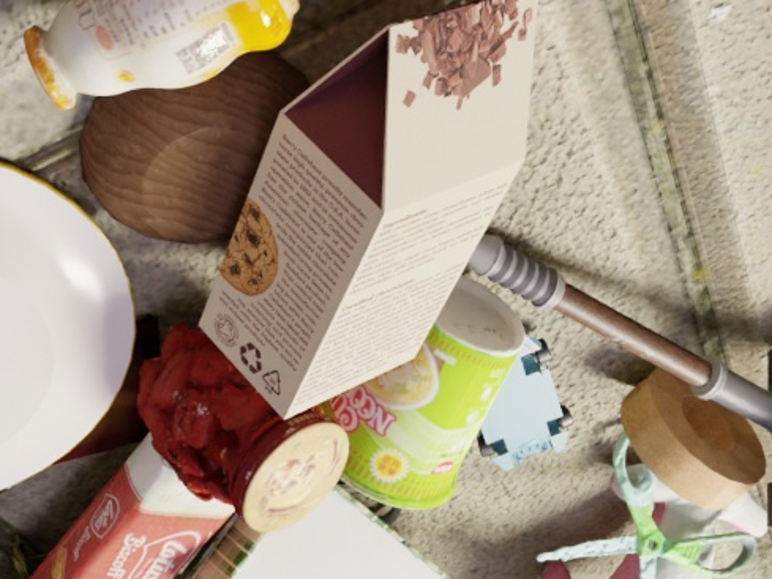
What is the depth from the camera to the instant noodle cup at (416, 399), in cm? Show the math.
Edges: (349, 487), (522, 322)
Real size across the view ≈ 13.3 cm
Size in the image = sqrt((522 - 349)^2 + (487 - 322)^2) = 239 px
Focal length ≈ 1450 px
Distance = focal length * real size / size in the image = 1450 * 13.3 / 239 = 80.7 cm
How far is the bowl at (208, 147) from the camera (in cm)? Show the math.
Edges: (85, 182), (306, 79)
Real size across the view ≈ 11.4 cm
Size in the image = sqrt((306 - 85)^2 + (182 - 79)^2) = 244 px
Distance = focal length * real size / size in the image = 1450 * 11.4 / 244 = 67.7 cm
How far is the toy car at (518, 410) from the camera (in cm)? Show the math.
Edges: (545, 342), (485, 457)
Real size across the view ≈ 7.9 cm
Size in the image = sqrt((545 - 485)^2 + (457 - 342)^2) = 130 px
Distance = focal length * real size / size in the image = 1450 * 7.9 / 130 = 88.1 cm
